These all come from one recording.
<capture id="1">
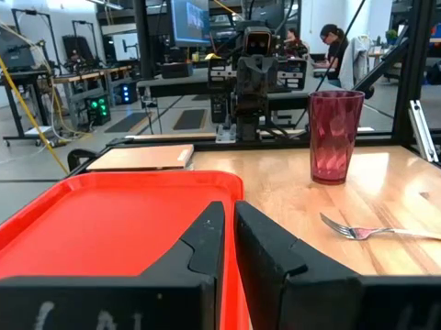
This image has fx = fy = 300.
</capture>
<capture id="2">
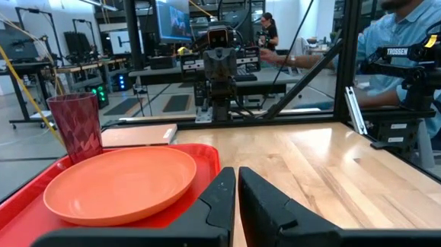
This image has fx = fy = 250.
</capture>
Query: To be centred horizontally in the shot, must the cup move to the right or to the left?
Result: Right
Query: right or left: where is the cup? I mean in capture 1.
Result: Right
